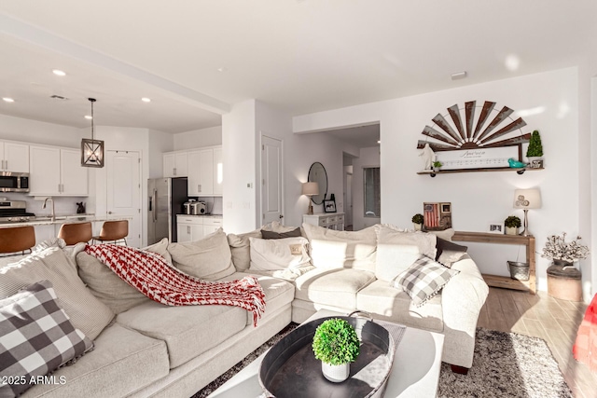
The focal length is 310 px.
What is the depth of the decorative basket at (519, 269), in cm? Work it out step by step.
Edges: (508, 269), (529, 269)
Real size ≈ 26.4 cm
Size in the image = 529 − 508 = 21 px
Distance = focal length × real size ÷ size in the image = 310 × 26.4 ÷ 21 = 389.7 cm
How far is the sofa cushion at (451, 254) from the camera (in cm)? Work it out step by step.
Edges: (436, 244), (466, 253)
Real size ≈ 27.4 cm
Size in the image = √((466 − 436)² + (253 − 244)²) = 31 px
Distance = focal length × real size ÷ size in the image = 310 × 27.4 ÷ 31 = 274.0 cm
